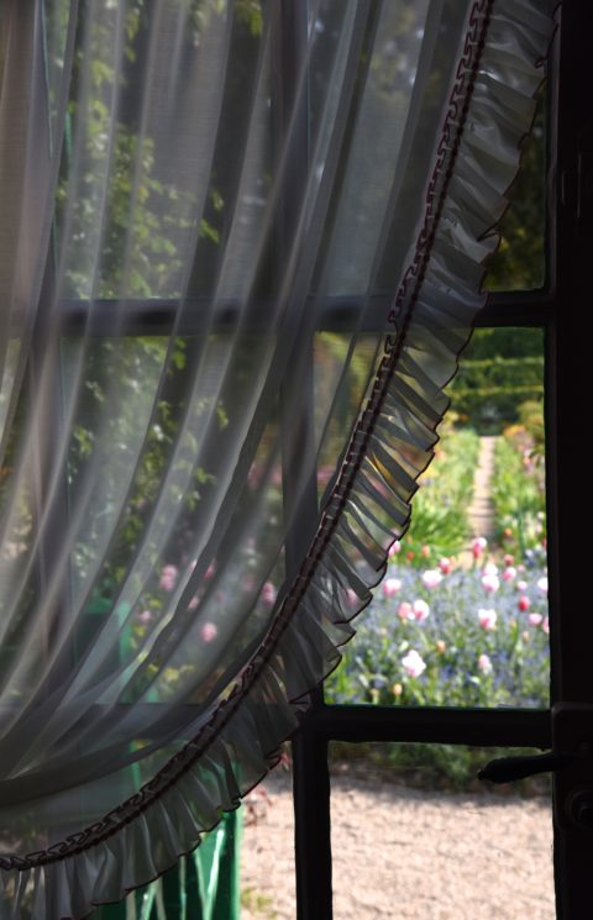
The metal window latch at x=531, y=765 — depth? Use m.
Roughly 1.543 metres.
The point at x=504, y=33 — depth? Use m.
Roughly 1.492 metres.
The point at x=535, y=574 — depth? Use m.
Roughly 1.709 metres.
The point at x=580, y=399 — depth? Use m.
Roughly 1.585 metres.
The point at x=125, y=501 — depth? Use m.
Roughly 1.563 metres.
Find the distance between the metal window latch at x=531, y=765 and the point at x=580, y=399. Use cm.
Looks like 37.2 centimetres.
